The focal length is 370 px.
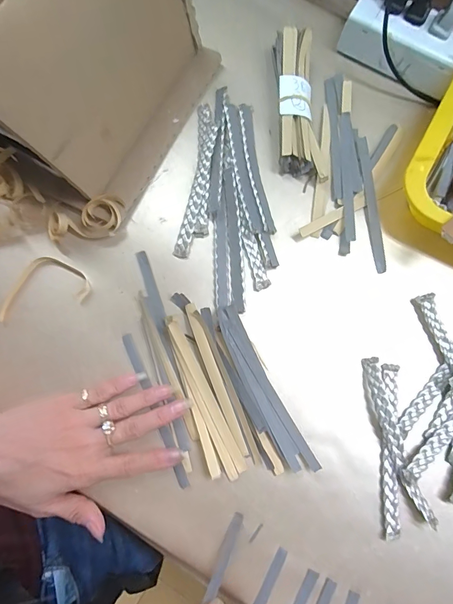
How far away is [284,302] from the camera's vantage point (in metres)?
0.336

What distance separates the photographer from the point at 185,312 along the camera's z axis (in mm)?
322

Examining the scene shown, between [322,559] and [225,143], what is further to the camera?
[225,143]

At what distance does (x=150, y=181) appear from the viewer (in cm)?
35.0

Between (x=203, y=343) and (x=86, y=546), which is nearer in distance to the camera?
(x=203, y=343)

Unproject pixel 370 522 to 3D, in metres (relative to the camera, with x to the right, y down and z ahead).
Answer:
(0.114, 0.176, 0.291)

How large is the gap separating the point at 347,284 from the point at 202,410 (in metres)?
0.173

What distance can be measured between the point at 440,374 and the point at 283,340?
136mm

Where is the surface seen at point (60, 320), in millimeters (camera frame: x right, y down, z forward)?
(-147, 16, 324)

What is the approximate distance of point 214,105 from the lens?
359 millimetres

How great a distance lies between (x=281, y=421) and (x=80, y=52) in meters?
0.350

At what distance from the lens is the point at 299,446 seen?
29.9 cm

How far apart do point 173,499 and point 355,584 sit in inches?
6.09

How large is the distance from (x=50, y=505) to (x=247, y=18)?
492mm

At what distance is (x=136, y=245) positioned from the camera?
0.338 meters

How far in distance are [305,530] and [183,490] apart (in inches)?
4.01

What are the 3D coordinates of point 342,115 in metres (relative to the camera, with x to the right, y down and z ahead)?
(0.114, -0.182, 0.356)

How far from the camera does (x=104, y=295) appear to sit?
0.329 metres

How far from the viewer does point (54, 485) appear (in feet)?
0.897

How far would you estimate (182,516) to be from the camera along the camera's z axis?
0.291 meters

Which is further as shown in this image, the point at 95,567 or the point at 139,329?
the point at 95,567
